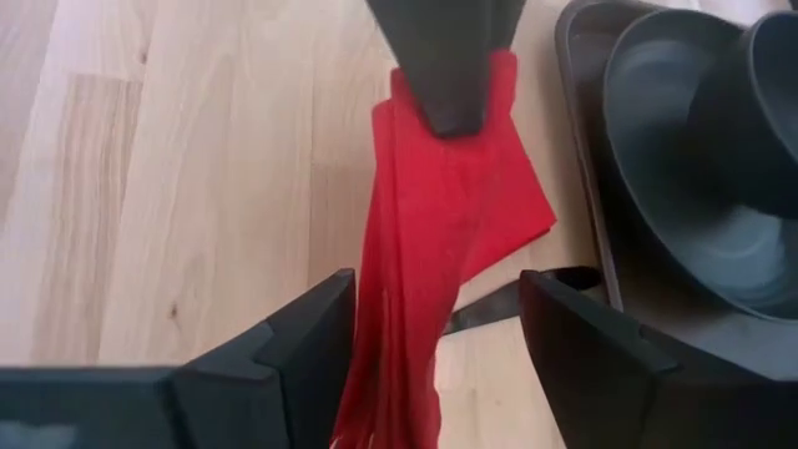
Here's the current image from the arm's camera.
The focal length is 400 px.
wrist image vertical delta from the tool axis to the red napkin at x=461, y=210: Up: 2.7 cm
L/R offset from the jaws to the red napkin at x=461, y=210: Right: 0.4 cm
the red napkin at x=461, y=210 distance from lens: 8.9 cm
